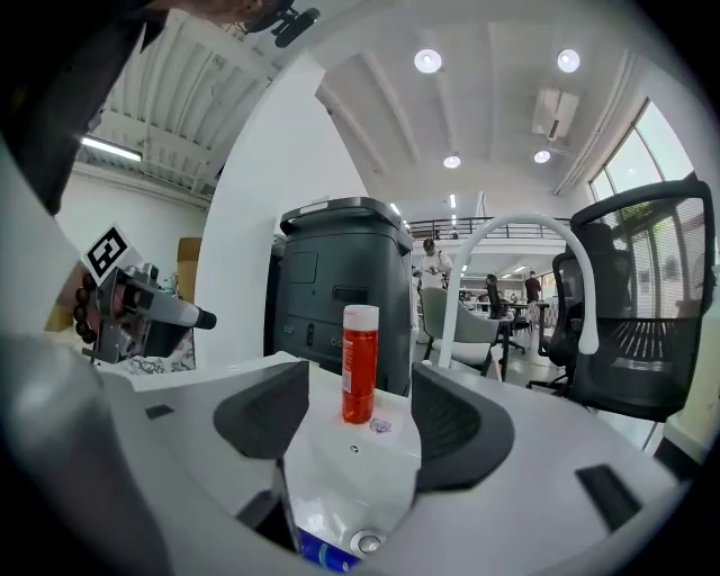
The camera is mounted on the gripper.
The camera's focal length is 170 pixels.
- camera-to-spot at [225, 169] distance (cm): 54.1
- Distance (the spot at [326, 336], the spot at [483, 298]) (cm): 533.5
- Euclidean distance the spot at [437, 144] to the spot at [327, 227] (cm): 536.2
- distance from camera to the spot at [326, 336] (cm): 55.5
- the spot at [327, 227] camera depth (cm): 60.7
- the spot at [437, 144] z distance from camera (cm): 377.6
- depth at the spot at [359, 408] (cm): 25.3
